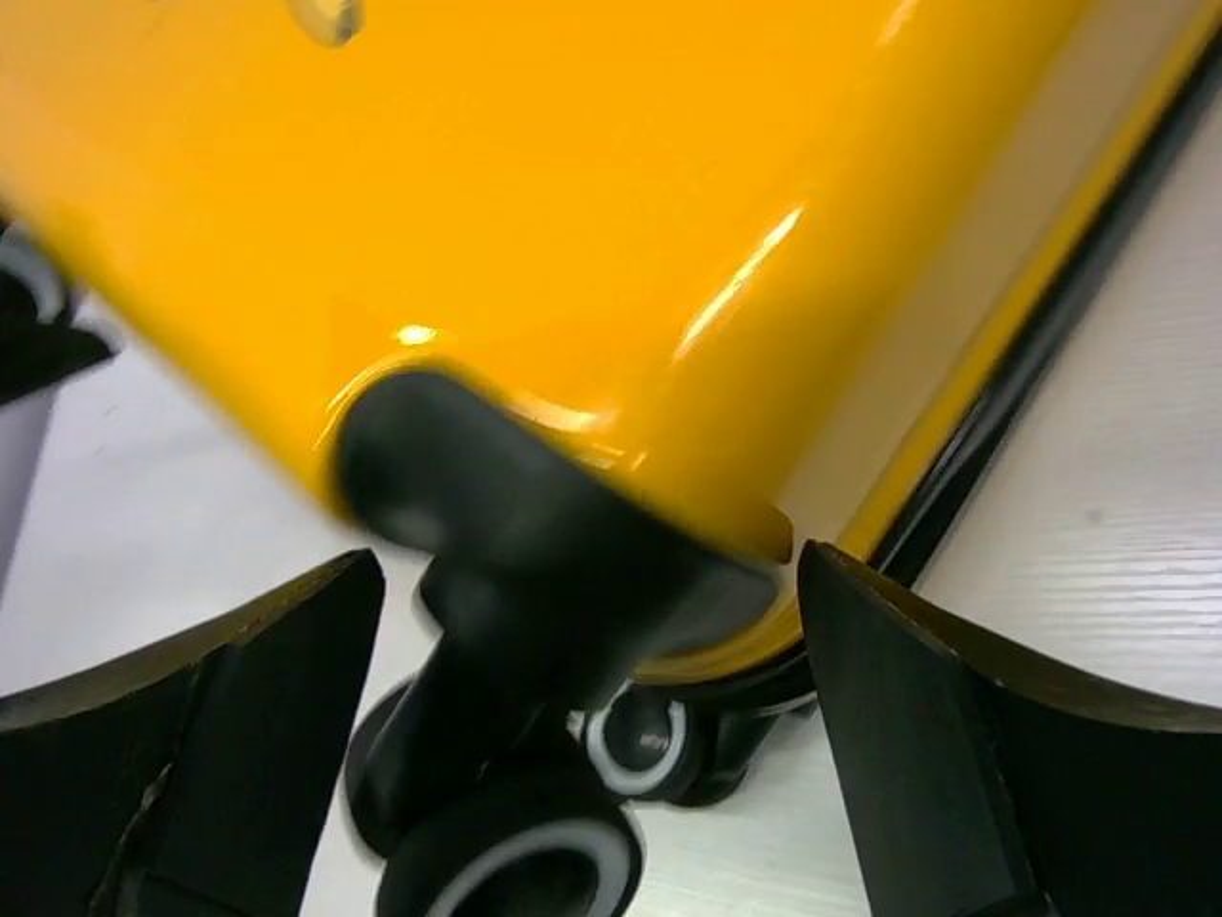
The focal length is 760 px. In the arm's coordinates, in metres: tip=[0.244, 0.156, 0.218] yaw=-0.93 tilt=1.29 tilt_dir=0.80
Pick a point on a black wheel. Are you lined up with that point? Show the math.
Black wheel: at (379, 835)
Spot straight below the gripper: (588, 561)
Error right in the image ≈ -0.042 m
Error up in the image ≈ -0.050 m
Image right, in the arm's axes = (cos(yaw), sin(yaw)) = (cos(-0.93), sin(-0.93)) = (0.598, -0.802)
Image up, in the arm's axes = (-sin(yaw), cos(yaw)) = (0.802, 0.598)
Move = error right × image right + error up × image up = -0.042 × (0.598, -0.802) + (-0.050) × (0.802, 0.598) = (-0.065, 0.004) m
Goal = tip + move = (0.244, 0.156) + (-0.065, 0.004) = (0.179, 0.160) m
Length of the move = √((-0.065)² + 0.004²) = 0.065 m
Lined up (within 0.02 m)? 0.065 ≥ 0.02, so no
